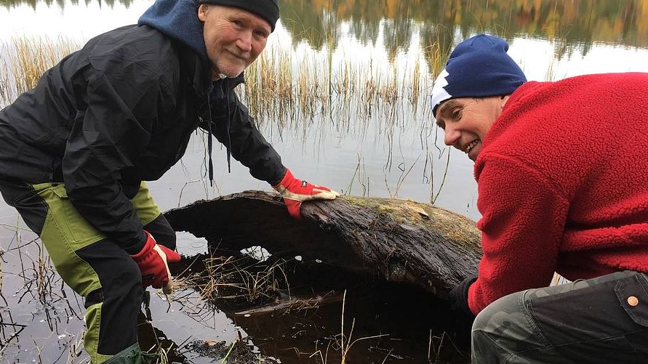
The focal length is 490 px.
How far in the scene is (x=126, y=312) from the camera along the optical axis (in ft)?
7.60

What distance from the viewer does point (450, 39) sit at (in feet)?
34.5

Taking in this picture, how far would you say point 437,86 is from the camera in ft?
6.03

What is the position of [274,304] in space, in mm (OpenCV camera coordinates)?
(-335, 829, 3300)

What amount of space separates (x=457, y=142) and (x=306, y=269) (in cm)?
206

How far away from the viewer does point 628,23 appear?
1474 centimetres

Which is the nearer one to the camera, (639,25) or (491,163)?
(491,163)

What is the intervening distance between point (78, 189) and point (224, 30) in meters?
0.97

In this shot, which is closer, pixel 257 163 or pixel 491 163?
pixel 491 163

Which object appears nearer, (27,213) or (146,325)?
(27,213)

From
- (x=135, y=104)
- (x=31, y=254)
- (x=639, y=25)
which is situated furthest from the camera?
(x=639, y=25)

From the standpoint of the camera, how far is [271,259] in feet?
12.2

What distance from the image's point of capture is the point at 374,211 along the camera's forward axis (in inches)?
118

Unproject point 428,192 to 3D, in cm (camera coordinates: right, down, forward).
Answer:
(110, 11, 510)

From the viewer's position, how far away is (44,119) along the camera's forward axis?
2.25 metres

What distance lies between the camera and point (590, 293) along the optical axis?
1446mm

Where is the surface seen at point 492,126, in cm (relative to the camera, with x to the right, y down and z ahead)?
(55, -18, 157)

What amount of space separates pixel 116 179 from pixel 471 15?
14867mm

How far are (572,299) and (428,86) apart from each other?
6767 millimetres

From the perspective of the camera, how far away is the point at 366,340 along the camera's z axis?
2946 millimetres

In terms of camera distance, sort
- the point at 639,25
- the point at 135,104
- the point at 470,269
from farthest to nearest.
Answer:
the point at 639,25, the point at 470,269, the point at 135,104

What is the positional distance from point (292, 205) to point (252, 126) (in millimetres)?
573

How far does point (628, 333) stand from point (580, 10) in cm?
1868
